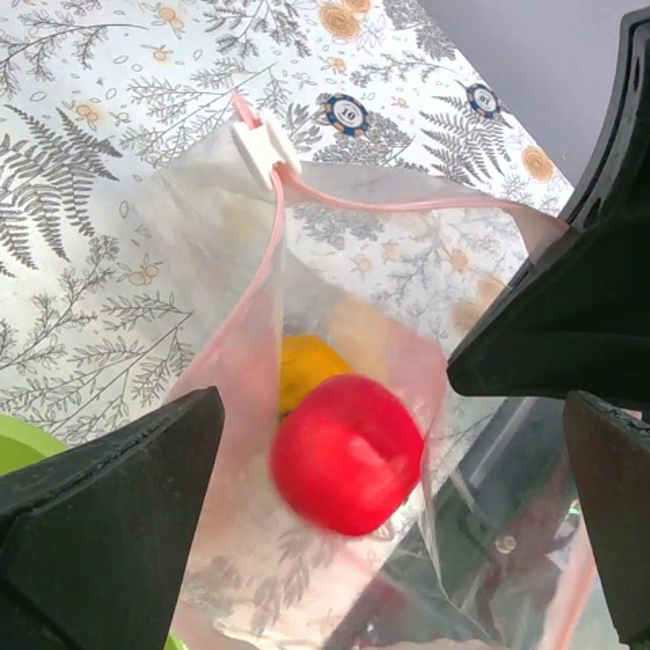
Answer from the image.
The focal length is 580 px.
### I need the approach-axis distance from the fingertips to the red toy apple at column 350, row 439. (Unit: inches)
2.1 inches

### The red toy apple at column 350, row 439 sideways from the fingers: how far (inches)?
0.8 inches left

